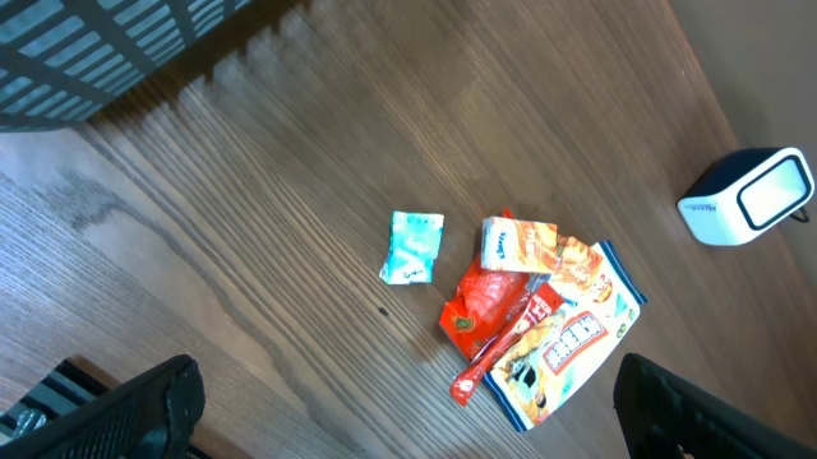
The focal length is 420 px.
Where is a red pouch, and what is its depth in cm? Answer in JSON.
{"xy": [487, 301], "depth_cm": 42.9}
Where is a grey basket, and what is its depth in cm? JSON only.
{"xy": [83, 46], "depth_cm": 20.3}
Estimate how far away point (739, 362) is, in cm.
63.5
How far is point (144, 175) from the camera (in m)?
0.347
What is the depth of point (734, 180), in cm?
49.9
